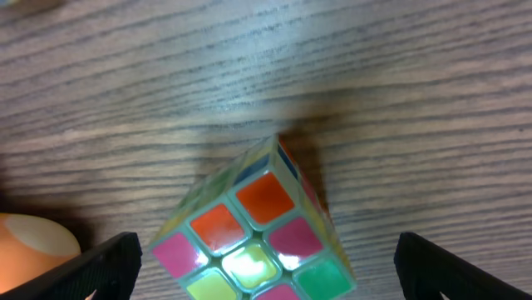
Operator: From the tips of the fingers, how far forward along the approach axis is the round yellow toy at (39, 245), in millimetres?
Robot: 25 millimetres.
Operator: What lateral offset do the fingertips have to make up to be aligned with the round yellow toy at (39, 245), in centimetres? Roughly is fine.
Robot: I'd say 11 centimetres to the left.
